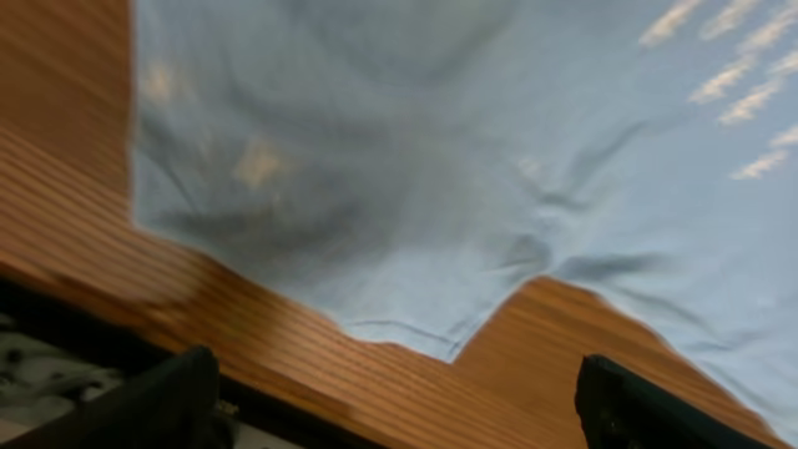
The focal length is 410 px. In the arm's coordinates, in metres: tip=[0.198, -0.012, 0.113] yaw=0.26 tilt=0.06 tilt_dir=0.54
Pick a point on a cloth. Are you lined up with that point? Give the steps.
Cloth: pixel (408, 154)
Where the gripper would land: (386, 192)
Offset right in the image: about 0.010 m
Offset up in the image: about 0.020 m
Image right, in the arm's axes = (cos(yaw), sin(yaw)) = (cos(0.26), sin(0.26)) = (0.966, 0.257)
Image up, in the arm's axes = (-sin(yaw), cos(yaw)) = (-0.257, 0.966)
Move = offset right * image right + offset up * image up = 0.010 * (0.966, 0.257) + 0.020 * (-0.257, 0.966) = (0.005, 0.022) m
Target = tip + move = (0.198, -0.012) + (0.005, 0.022) = (0.203, 0.010) m
Length of the move = sqrt(0.005^2 + 0.022^2) = 0.023 m
Lined up (within 0.02 m)? 0.023 >= 0.02, so no
